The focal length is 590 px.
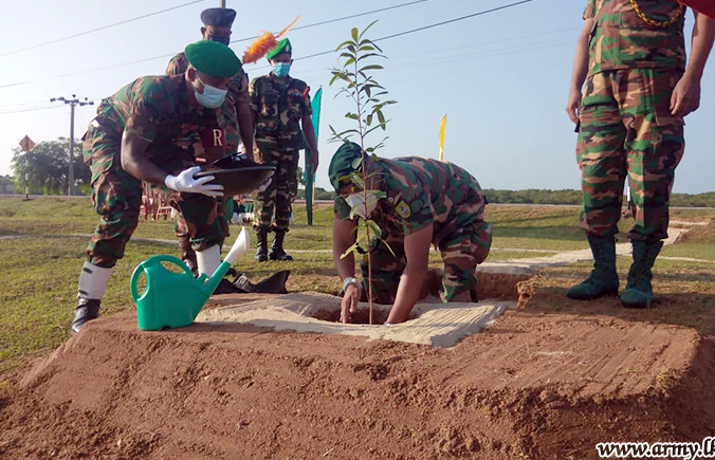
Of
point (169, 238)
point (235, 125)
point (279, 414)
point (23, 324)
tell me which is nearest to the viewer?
point (279, 414)

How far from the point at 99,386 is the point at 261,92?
165 inches

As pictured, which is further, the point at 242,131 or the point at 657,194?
the point at 242,131

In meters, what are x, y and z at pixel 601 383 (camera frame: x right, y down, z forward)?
(0.78, 0.49, 1.89)

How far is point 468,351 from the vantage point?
2290 mm

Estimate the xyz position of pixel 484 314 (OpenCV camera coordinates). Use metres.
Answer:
(0.63, 0.42, 2.92)

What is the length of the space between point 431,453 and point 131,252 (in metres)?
6.35

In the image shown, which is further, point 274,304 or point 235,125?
point 235,125

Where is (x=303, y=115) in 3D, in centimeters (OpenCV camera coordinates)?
(-60, -125, 645)

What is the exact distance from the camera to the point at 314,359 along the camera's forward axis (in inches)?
85.5

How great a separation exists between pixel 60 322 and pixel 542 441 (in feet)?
10.7

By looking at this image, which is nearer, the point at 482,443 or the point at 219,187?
the point at 482,443

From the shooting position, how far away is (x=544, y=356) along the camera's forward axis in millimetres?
2175

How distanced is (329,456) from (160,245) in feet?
22.3

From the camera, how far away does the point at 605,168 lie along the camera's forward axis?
3.40 metres

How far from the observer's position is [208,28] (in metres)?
5.20

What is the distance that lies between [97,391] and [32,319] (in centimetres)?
174

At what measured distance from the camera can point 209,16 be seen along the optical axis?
16.9ft

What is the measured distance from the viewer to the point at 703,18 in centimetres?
306

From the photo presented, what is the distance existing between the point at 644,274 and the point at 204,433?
2.54 meters

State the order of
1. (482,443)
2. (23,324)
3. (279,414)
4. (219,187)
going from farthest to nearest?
(23,324) → (219,187) → (279,414) → (482,443)

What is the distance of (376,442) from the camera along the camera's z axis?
1.86 m

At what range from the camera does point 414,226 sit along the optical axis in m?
3.06
